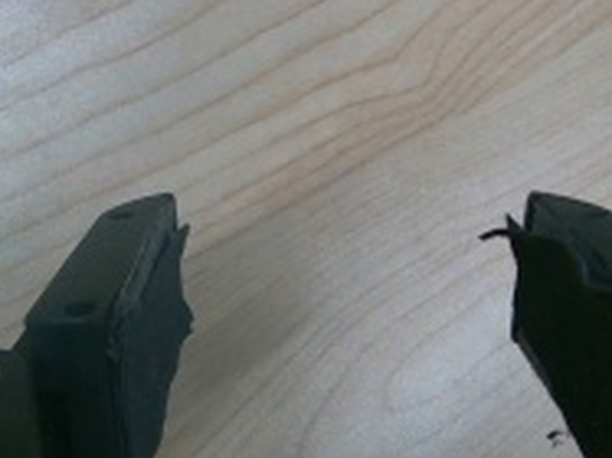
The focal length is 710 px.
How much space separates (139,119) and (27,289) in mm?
41

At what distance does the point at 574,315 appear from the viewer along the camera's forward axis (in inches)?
3.62

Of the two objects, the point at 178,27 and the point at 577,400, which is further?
the point at 178,27

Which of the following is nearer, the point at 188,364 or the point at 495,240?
the point at 188,364

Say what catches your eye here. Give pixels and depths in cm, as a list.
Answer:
- wooden table [296,80]: 15.6 cm

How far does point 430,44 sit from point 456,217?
0.133 feet

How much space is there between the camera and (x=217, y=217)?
14.8cm

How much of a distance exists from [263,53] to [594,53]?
0.271 ft

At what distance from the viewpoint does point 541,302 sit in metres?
0.102

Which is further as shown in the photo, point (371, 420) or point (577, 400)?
point (371, 420)

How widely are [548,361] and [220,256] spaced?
71 millimetres

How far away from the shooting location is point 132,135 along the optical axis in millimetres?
146

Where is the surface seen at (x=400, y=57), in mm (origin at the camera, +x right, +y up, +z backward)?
(21, 39, -163)

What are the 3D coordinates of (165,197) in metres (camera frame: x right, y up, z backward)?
(-0.022, 0.005, -0.113)

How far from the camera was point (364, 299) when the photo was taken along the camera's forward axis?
0.153 metres

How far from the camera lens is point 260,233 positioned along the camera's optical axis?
0.149 metres

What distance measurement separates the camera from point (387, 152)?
15.9 centimetres

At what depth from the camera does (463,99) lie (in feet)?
0.543
